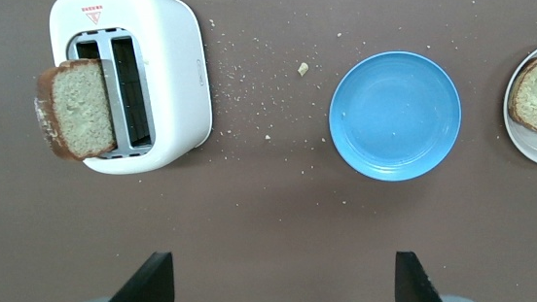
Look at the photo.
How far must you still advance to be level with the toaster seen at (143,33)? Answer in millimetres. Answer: Estimated 268mm.
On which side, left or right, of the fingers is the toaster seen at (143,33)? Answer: Looks like left.
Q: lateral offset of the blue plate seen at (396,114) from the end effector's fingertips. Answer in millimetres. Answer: From here, 143mm to the right.
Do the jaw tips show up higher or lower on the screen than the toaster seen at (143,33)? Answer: In the shot, the jaw tips appear lower than the toaster seen at (143,33).
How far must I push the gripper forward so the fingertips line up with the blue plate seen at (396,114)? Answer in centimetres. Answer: 42cm in the pointing direction.
